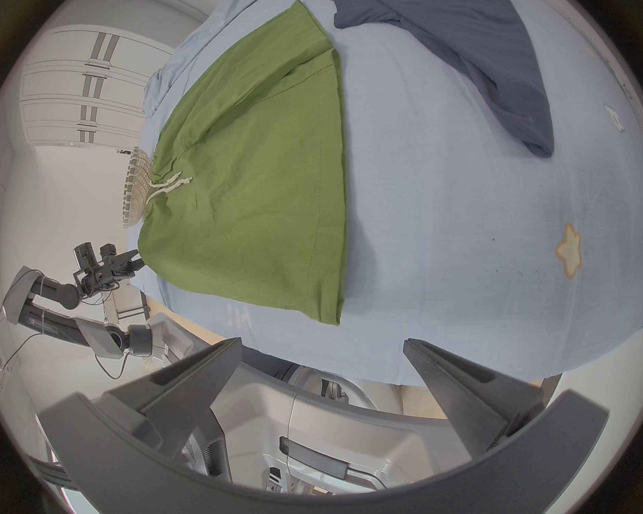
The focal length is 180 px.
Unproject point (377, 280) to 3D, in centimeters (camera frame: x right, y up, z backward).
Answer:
(3.9, -1.7, -12.1)

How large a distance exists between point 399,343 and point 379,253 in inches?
2.67

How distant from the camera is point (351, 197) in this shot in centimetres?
12.5

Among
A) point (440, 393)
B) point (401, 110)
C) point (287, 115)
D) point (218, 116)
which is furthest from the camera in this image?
point (218, 116)

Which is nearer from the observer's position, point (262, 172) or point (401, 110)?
point (401, 110)

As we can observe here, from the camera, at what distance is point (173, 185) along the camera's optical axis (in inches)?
9.54

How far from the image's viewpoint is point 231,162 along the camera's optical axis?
176mm

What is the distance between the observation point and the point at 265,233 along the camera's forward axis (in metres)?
0.158

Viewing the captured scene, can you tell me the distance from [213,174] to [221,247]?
9.7cm

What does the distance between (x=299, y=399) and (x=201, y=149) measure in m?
0.351

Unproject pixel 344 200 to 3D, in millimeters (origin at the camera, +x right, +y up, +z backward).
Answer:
(16, 41, -124)

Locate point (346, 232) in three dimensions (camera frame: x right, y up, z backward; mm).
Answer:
(18, 18, -126)

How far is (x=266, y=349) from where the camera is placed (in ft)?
0.596

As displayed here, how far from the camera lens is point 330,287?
0.386 feet

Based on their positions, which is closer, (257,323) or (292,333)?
(292,333)

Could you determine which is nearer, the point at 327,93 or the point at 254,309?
the point at 327,93

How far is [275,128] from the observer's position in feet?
0.482

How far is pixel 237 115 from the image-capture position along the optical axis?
0.555ft

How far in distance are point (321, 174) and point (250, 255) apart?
9.3 centimetres

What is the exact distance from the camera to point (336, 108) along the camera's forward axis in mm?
117

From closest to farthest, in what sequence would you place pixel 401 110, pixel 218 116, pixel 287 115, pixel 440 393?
1. pixel 440 393
2. pixel 401 110
3. pixel 287 115
4. pixel 218 116

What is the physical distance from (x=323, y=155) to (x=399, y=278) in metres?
0.107

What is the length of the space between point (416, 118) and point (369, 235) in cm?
9.2
